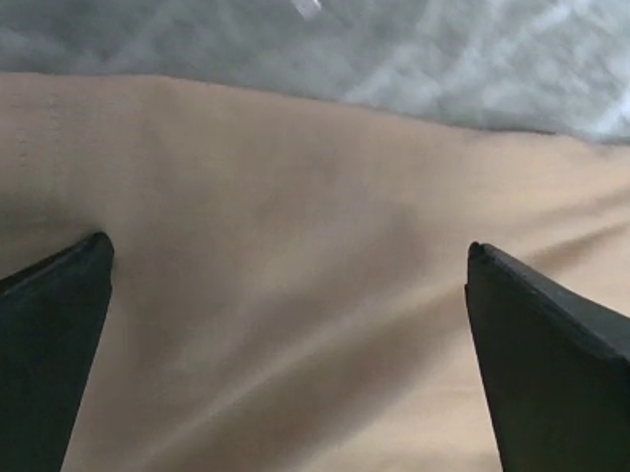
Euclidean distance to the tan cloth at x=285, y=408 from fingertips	2.7in.
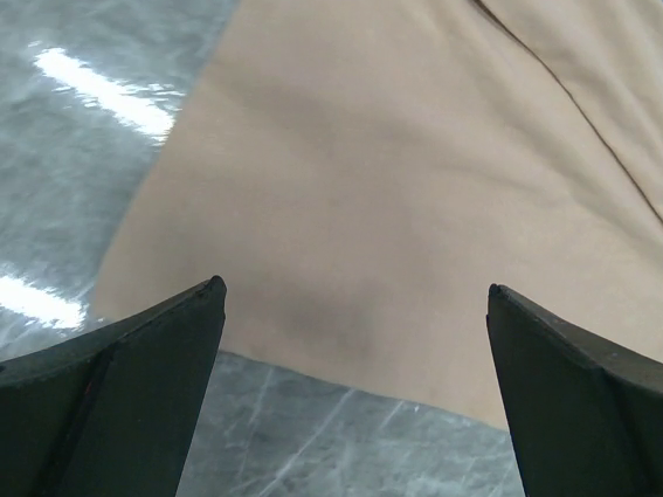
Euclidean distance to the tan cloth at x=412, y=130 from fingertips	4.8in.
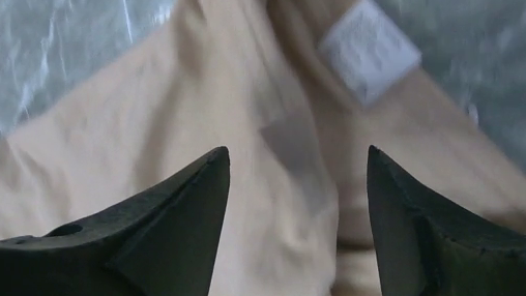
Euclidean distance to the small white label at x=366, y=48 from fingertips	2.0in.
